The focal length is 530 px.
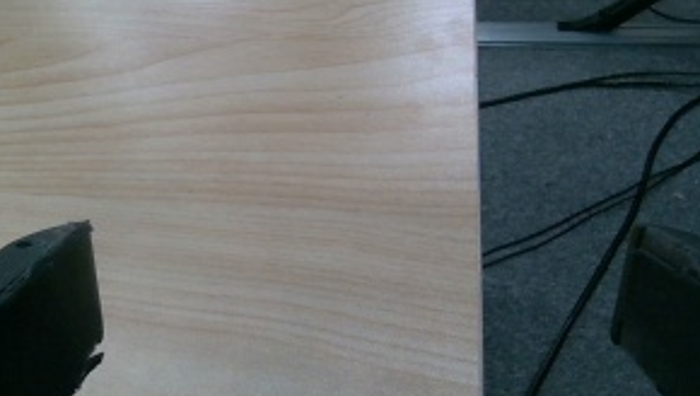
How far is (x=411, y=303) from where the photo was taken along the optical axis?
12.7 centimetres

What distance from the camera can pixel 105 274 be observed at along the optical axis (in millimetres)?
137

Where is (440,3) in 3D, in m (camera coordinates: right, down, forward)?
(0.036, -0.078, 0.215)

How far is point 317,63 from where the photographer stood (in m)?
0.193

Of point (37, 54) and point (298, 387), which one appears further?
point (37, 54)

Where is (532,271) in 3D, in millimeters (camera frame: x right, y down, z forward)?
(294, 120, 870)

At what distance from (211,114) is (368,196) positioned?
0.217 ft

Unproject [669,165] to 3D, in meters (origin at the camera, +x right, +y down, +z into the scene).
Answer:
(0.577, -0.058, 0.990)

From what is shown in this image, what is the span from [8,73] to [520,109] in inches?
41.29

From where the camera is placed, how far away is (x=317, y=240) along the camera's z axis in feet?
0.462

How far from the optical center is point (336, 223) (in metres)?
0.144

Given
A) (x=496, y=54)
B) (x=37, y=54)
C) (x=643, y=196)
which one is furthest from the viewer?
(x=496, y=54)

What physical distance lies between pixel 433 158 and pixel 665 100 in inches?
44.92

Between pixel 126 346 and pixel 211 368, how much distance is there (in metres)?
0.023

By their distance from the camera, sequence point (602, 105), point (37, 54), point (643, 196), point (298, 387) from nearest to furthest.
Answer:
point (298, 387) < point (37, 54) < point (643, 196) < point (602, 105)

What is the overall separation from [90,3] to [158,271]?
163 millimetres

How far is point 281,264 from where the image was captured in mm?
136

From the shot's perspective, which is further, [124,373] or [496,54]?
[496,54]

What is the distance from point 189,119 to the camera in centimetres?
17.7

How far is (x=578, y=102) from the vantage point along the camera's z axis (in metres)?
1.123

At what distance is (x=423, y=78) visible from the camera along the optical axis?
184mm

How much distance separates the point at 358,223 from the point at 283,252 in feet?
0.072
